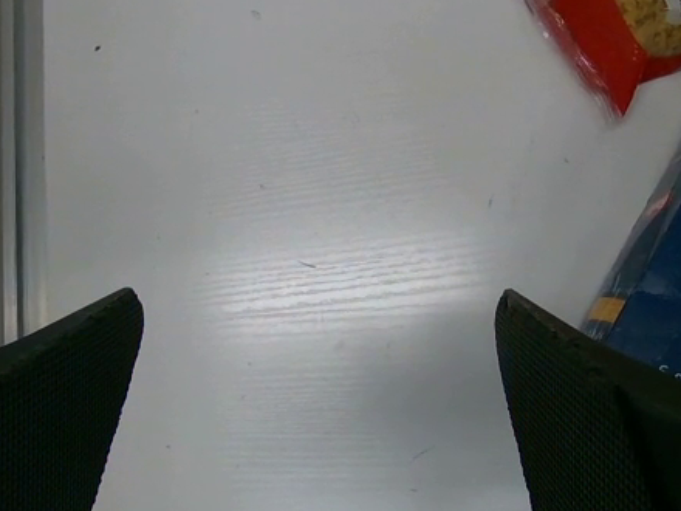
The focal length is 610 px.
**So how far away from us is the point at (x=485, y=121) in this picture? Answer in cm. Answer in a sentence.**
The camera is 36.3 centimeters from the point at (x=485, y=121).

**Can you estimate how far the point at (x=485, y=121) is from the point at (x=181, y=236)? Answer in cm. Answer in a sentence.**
It's about 20.1 centimeters.

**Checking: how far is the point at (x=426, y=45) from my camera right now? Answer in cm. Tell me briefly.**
Estimated at 37.3 centimeters.

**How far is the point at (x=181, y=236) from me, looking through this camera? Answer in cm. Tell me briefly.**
38.5 centimeters from the camera.

